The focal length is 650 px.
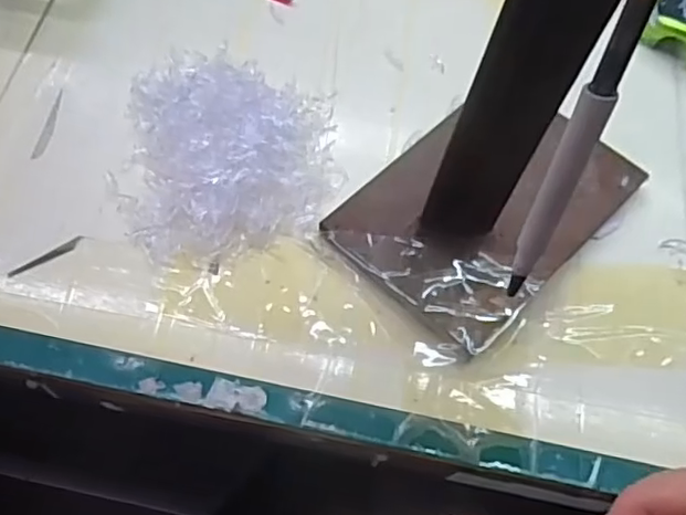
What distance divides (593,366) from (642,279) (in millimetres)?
58

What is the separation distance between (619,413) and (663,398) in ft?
0.08

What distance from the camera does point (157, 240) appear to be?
32.4cm

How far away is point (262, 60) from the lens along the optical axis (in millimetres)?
388

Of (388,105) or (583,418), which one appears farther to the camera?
(388,105)

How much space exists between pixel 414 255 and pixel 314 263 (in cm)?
5.0

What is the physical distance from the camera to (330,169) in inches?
14.09

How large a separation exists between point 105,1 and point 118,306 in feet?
0.70

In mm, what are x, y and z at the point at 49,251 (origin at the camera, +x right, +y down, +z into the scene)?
(-150, -3, 316)

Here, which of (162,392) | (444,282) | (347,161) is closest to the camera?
(162,392)

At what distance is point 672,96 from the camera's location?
404 mm

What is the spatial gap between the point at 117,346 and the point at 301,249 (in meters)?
0.10

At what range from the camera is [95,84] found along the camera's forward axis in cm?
36.8

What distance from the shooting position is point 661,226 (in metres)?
0.36

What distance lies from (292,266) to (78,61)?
187mm

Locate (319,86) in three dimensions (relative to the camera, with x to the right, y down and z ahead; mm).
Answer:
(-15, -101, 385)

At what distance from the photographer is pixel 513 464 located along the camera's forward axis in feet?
0.96

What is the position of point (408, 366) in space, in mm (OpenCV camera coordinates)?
(29, 51, 306)

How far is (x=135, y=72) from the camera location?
374mm

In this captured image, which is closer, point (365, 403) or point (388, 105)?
point (365, 403)

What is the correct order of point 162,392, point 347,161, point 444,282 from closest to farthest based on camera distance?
point 162,392, point 444,282, point 347,161

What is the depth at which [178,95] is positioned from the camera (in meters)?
0.36
